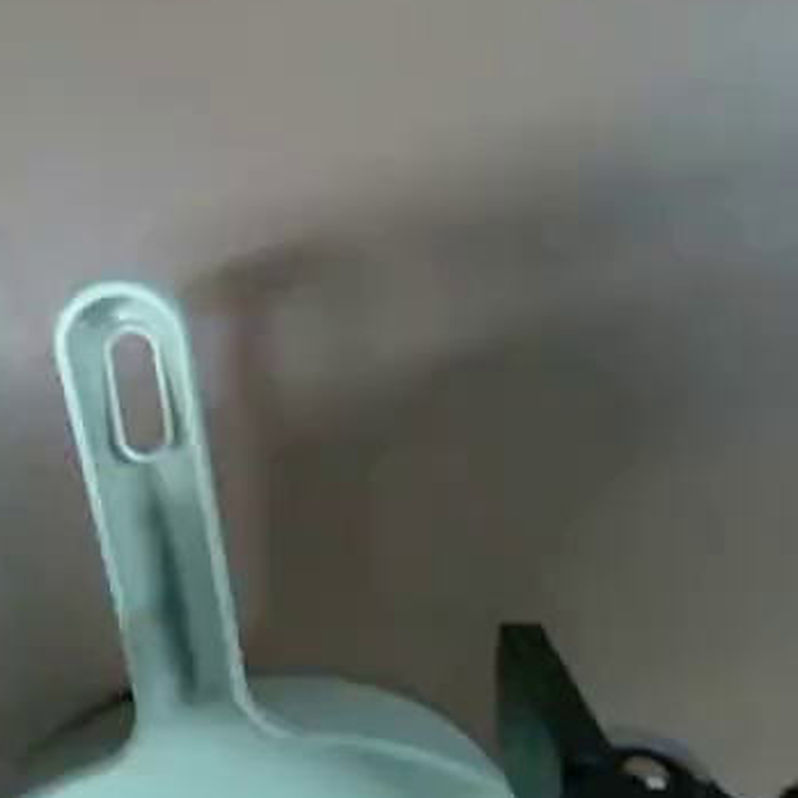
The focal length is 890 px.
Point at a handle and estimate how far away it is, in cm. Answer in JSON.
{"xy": [154, 507], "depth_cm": 22.7}
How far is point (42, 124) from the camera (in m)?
0.29
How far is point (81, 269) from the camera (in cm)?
29.3
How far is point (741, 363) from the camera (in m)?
0.30
